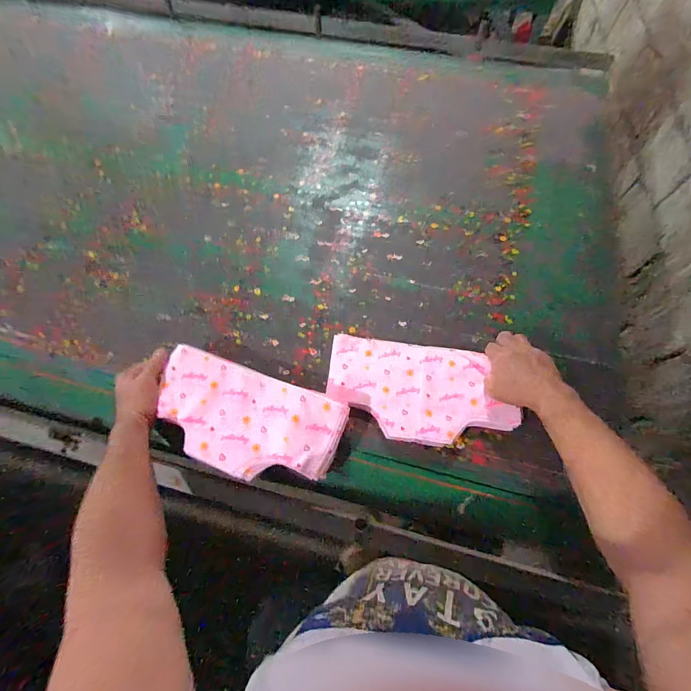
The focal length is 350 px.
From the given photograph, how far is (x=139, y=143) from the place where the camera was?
35.18 inches

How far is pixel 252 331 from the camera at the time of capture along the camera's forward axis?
0.692 metres

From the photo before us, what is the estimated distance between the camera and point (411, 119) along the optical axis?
0.899 metres

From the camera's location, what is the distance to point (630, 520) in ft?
1.275

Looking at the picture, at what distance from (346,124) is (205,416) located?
793 mm

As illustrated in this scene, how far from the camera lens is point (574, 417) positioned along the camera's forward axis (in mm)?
474

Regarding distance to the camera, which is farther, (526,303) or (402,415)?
(526,303)

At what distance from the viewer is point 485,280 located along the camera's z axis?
2.368 feet

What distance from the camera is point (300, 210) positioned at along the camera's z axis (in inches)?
31.53

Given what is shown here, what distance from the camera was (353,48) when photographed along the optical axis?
1.067 m

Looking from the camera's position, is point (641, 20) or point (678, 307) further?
point (641, 20)

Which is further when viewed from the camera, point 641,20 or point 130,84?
point 641,20

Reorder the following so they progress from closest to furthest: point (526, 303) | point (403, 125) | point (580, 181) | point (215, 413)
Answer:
1. point (215, 413)
2. point (526, 303)
3. point (580, 181)
4. point (403, 125)

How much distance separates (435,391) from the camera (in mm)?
619

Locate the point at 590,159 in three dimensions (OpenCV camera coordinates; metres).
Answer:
(0.548, -0.416, 0.790)

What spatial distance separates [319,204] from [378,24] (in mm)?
763

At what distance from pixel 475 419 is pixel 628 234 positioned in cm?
148.9

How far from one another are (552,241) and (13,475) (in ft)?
3.383

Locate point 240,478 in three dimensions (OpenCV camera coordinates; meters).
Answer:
(-0.154, 0.194, 0.516)

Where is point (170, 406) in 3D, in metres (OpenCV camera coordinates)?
(-0.282, 0.098, 0.569)

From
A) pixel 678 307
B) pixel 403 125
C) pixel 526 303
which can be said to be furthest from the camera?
pixel 678 307

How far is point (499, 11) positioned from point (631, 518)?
4.693ft

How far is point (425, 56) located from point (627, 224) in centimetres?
113.9
